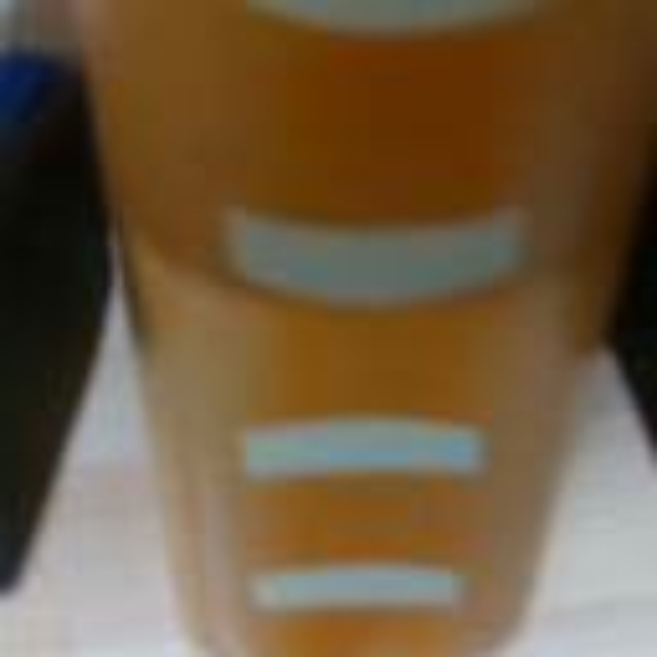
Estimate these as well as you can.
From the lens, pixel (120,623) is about 137 millimeters away.
